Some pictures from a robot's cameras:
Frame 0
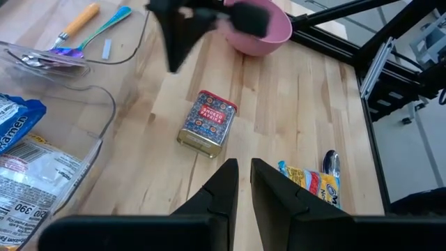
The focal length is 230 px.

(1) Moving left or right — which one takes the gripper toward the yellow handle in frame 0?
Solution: left
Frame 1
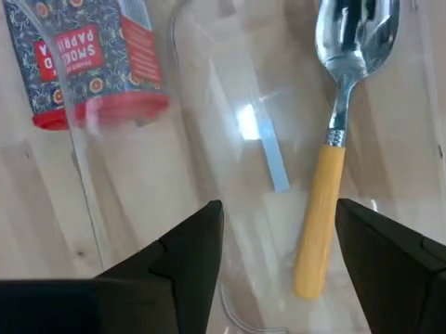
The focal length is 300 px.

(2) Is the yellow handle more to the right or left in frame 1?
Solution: right
